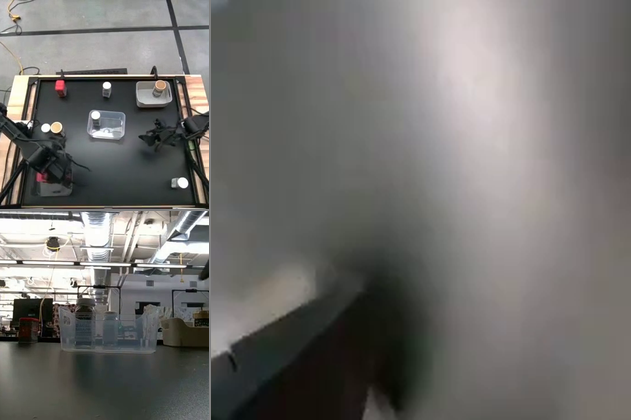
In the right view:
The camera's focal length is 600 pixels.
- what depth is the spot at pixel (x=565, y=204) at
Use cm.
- 25.3 centimetres
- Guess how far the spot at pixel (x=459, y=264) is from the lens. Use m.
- 0.279 metres
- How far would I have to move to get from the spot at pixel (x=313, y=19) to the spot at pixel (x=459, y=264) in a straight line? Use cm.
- 12.8 centimetres
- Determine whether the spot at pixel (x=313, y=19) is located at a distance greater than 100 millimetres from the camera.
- yes
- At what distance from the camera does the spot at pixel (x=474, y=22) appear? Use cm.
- 24.4 centimetres
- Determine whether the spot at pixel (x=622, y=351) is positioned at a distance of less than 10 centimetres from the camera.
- no
